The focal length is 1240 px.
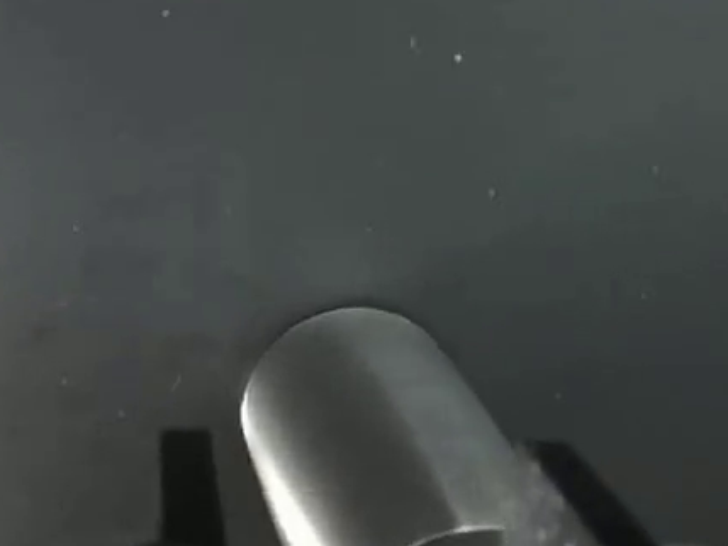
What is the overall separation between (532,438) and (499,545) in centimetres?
23.2

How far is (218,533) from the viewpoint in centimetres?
13.5

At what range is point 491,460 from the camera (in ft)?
1.386

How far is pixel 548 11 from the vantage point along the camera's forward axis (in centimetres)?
53.3

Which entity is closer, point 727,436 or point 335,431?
point 335,431

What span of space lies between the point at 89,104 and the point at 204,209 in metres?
0.065

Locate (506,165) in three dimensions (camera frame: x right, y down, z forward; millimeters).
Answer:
(57, -44, 548)

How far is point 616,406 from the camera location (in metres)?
0.594

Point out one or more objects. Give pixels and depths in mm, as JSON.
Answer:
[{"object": "flask", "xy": [369, 428], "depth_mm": 439}]

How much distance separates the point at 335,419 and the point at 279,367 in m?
0.077

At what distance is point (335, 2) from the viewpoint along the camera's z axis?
512mm

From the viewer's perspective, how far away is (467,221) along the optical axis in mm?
553

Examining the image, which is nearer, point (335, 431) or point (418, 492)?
point (418, 492)

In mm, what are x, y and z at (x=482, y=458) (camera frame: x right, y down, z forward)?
(38, 62, 419)

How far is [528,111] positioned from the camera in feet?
1.782

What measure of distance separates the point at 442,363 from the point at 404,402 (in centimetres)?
6.5

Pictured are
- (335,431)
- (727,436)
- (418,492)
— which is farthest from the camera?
(727,436)

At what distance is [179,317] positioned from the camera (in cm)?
53.8
